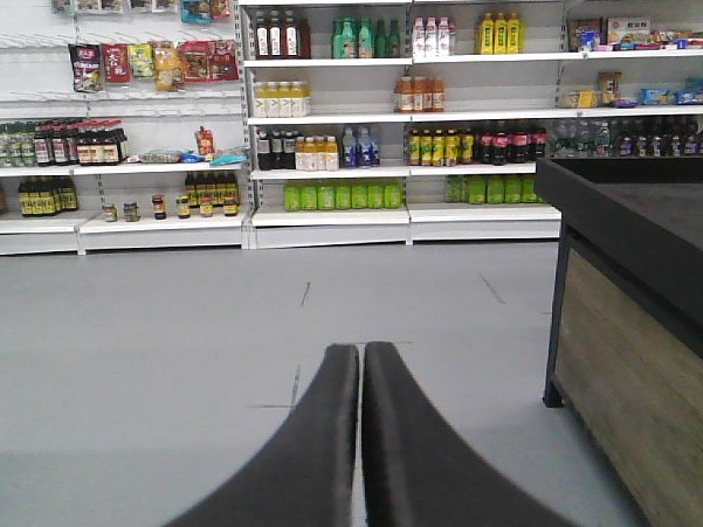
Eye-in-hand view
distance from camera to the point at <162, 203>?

About 3.28 m.

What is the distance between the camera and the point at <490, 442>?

About 1.62 m.

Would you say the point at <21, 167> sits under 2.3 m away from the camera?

No.

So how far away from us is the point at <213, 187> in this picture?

About 3.39 m.

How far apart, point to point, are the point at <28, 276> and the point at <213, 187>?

About 1.05 m.

